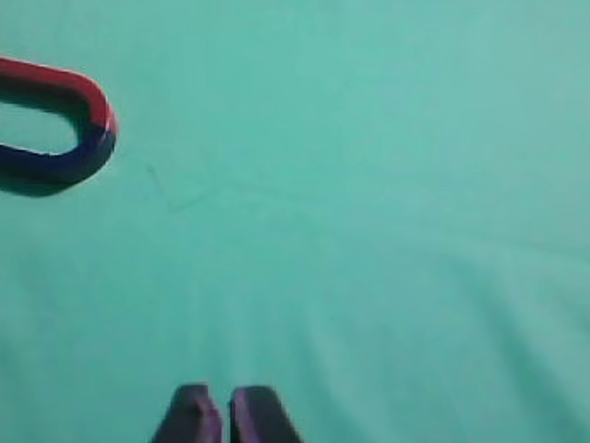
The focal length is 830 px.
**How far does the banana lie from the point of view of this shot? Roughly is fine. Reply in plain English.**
This photo doesn't show any banana.

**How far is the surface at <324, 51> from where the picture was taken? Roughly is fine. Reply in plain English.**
From where the picture was taken, the surface at <324, 51> is about 49 cm away.

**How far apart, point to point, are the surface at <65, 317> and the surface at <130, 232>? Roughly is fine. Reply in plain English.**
The straight-line distance between the surface at <65, 317> and the surface at <130, 232> is 6 cm.

